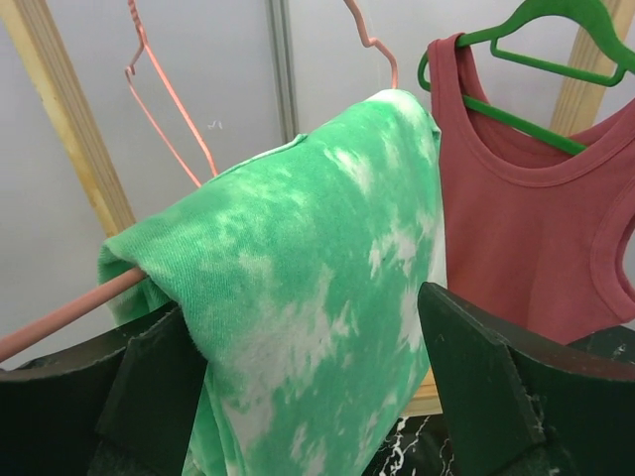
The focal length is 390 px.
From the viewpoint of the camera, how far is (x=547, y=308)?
42.2 centimetres

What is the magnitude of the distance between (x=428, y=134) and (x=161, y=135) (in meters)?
0.525

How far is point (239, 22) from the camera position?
2.251ft

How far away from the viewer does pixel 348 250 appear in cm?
17.1

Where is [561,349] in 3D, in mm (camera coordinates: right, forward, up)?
(52, 84, -23)

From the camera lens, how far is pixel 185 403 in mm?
115

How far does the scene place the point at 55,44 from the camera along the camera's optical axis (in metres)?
0.352

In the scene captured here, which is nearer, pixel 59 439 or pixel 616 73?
pixel 59 439

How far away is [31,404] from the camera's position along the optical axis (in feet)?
0.177

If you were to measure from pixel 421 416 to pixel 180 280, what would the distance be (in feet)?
1.724

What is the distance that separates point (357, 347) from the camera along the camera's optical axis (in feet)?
0.592

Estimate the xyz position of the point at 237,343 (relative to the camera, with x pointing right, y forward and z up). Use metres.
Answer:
(-0.026, 0.123, -0.032)

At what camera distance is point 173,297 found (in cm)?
10.9

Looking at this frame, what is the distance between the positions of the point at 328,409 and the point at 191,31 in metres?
0.652

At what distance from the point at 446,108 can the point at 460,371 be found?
1.541 feet

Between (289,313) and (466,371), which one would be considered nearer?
(466,371)

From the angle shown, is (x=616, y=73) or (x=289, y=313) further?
(x=616, y=73)

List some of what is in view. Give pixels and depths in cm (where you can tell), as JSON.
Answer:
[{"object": "hanger bar", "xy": [60, 312]}, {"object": "trousers", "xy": [317, 267], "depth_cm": 15.3}]
